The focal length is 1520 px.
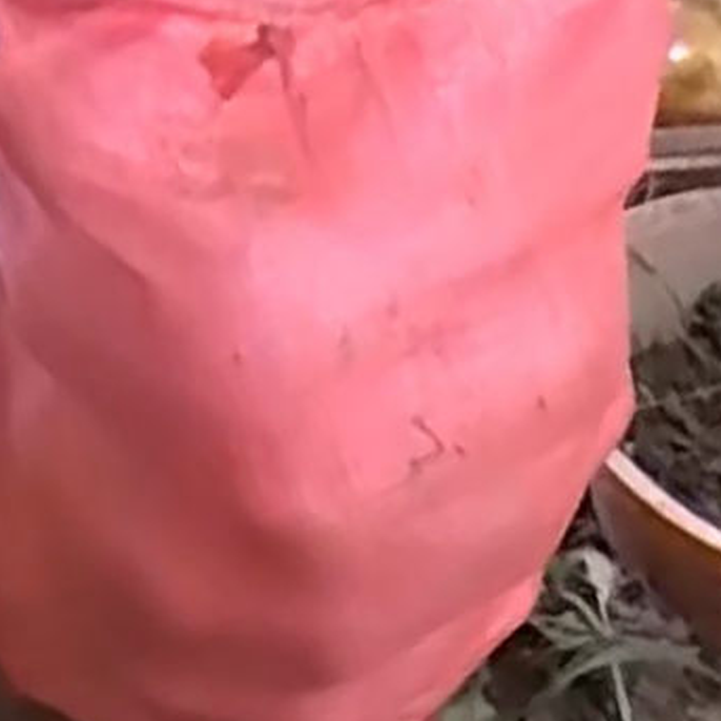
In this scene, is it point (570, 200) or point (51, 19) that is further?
point (570, 200)

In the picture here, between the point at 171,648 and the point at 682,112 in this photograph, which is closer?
the point at 171,648

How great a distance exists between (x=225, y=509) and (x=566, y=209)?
0.589 feet

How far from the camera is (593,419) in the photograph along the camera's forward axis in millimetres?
647

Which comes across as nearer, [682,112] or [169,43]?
[169,43]

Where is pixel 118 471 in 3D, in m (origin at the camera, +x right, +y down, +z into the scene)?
(-0.097, 0.045, 0.604)

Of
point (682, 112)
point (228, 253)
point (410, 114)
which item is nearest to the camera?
point (228, 253)

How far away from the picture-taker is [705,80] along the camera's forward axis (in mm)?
1093

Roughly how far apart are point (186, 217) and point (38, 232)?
76 mm

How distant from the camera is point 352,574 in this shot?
2.009 ft

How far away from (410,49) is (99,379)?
0.565 ft

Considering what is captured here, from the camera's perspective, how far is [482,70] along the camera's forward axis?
0.584 meters

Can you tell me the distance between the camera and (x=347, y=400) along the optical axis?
0.562 metres

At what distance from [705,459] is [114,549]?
0.424m

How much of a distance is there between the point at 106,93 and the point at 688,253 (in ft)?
1.966

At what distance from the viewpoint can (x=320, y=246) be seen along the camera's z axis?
54.9 centimetres

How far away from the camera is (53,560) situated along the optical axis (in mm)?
668

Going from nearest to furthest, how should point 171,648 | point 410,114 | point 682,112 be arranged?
point 410,114, point 171,648, point 682,112

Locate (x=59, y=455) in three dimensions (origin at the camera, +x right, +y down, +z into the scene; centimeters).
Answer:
(-12.6, 4.0, 62.9)

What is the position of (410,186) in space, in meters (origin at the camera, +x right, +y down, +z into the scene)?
(0.019, -0.066, 0.575)

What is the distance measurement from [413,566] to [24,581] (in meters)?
0.186

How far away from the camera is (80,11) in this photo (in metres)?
0.527

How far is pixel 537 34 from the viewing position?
0.590 meters
